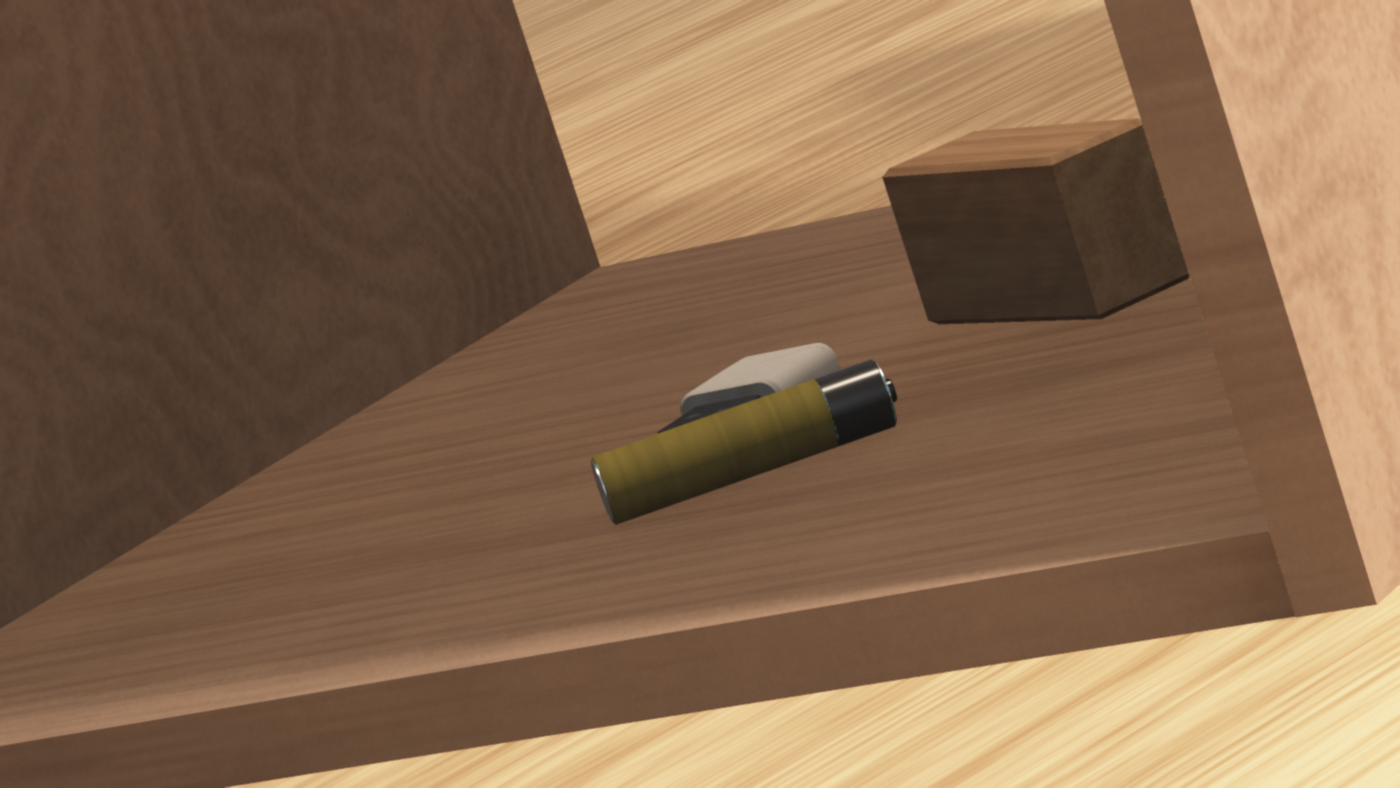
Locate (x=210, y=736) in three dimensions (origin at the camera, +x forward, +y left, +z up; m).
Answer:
(0.843, 0.069, -0.048)

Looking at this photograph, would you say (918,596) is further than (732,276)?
No

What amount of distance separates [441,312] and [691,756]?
0.290 meters

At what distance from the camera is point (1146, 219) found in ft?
2.988

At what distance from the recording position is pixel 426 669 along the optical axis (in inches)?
32.39

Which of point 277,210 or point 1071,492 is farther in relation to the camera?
point 277,210

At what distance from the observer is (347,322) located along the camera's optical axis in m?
1.035

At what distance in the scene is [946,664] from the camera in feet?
2.550

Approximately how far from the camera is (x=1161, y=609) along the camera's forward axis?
75.9 centimetres

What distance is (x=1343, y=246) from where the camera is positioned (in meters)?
0.750

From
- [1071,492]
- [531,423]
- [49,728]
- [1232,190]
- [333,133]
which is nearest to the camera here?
[1232,190]

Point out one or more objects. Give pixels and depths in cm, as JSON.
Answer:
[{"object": "battery", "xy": [745, 441], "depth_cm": 87.1}]

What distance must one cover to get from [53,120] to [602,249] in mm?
231

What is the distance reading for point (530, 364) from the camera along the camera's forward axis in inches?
40.38

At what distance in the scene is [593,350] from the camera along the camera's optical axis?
101.9 centimetres

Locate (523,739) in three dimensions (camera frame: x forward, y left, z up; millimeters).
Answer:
(816, 24, -47)

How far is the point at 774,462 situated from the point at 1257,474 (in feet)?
0.465

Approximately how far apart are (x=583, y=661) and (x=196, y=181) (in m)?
0.224
